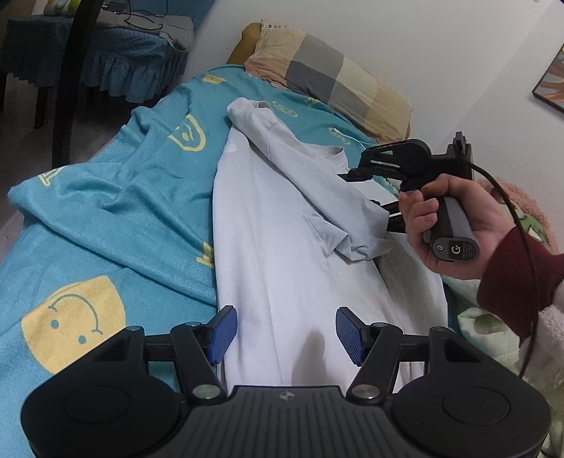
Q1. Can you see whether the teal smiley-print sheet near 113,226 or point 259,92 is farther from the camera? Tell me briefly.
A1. Point 259,92, it's more distant.

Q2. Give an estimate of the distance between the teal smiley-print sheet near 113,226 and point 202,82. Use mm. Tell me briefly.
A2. They're about 495 millimeters apart.

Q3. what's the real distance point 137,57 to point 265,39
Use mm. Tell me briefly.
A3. Best guess: 452 millimeters.

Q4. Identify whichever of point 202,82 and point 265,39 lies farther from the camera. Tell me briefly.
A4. Point 265,39 is deeper.

